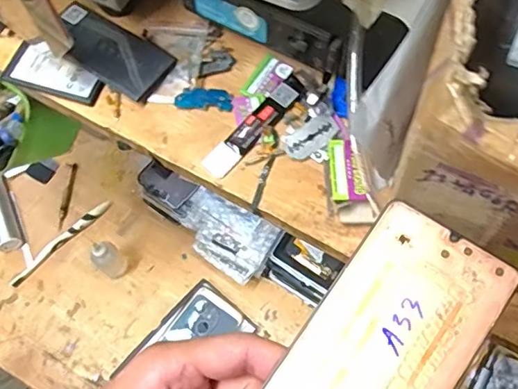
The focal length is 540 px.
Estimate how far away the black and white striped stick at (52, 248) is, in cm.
79.4
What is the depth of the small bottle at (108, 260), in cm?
73.9
